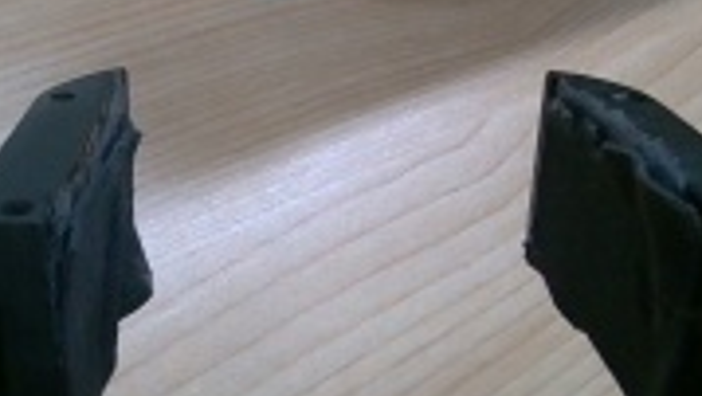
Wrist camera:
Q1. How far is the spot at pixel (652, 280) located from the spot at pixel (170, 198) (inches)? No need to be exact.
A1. roughly 5 inches

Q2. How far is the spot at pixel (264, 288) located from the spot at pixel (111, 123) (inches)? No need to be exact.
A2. roughly 4 inches

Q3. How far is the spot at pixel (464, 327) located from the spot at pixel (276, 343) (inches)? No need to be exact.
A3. roughly 2 inches

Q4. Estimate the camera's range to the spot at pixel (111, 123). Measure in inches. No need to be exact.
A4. roughly 4 inches

